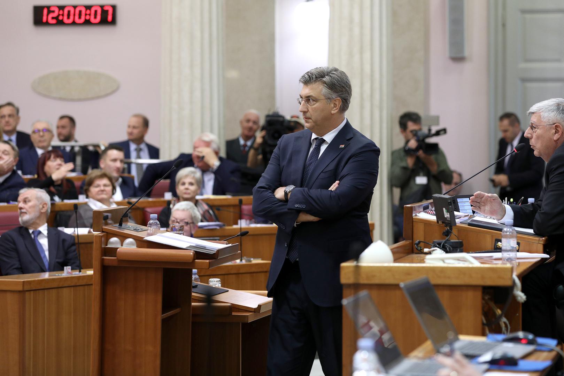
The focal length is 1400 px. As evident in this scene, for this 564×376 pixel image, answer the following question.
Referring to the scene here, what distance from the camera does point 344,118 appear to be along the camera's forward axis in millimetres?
5551

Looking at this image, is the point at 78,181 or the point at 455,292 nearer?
the point at 455,292

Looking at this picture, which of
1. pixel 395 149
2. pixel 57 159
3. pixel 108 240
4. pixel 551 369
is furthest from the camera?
pixel 395 149

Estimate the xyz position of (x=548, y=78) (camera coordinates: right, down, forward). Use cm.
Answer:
(309, -127, 1622)

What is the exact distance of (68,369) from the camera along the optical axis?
24.4ft

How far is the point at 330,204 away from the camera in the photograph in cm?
512

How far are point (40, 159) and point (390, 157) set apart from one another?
3.77 m

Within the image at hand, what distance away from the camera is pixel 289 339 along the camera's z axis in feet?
17.3

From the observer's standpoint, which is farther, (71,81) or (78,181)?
(71,81)

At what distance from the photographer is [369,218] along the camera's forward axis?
13.7 metres

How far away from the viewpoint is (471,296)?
14.4 ft

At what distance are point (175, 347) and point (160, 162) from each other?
6643mm

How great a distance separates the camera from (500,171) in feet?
46.7

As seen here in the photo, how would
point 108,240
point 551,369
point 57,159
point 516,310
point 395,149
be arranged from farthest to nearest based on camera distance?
point 395,149 → point 57,159 → point 108,240 → point 516,310 → point 551,369

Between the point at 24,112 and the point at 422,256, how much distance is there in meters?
14.7

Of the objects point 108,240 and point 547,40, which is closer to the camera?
point 108,240

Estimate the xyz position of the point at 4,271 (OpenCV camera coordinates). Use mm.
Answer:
(-1622, 485, 8148)

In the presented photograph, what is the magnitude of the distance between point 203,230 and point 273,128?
133 inches

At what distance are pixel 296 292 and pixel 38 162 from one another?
7148mm

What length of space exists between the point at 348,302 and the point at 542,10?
13102 mm

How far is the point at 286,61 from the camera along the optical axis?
61.7 feet

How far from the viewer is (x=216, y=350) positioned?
6.77m

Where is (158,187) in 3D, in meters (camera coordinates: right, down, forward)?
(-1.21, -0.01, 13.70)
